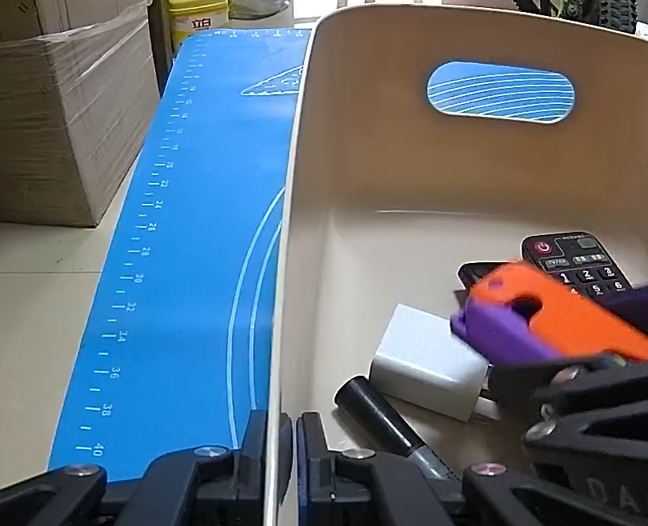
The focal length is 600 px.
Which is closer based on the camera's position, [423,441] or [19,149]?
[423,441]

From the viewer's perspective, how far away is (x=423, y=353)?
0.783 feet

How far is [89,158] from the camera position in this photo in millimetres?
945

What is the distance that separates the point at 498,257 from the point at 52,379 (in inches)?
27.80

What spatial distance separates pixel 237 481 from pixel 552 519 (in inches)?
2.18

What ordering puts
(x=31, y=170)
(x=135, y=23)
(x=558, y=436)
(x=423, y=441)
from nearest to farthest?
(x=558, y=436), (x=423, y=441), (x=31, y=170), (x=135, y=23)

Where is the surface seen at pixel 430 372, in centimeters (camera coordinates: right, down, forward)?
(4.3, 4.3, 23.2)

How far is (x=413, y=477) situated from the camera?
9.4 centimetres

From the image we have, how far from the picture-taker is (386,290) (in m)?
0.293

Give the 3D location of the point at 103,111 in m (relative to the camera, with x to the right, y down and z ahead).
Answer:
(-0.379, -0.266, 0.964)

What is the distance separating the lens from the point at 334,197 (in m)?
0.312

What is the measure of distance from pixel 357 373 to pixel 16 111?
82.6 cm

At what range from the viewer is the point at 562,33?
0.271 metres

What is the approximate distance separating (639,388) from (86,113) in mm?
966

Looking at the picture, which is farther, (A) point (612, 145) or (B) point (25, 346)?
(B) point (25, 346)

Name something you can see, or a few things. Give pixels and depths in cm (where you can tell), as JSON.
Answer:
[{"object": "beige bin", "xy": [287, 272]}, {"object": "toy", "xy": [551, 319], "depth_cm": 17.8}, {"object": "blue mat", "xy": [189, 238], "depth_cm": 32.4}, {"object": "white charger", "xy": [428, 361], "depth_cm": 23.5}]

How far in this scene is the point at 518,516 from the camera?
71mm

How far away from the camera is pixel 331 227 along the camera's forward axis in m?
0.311
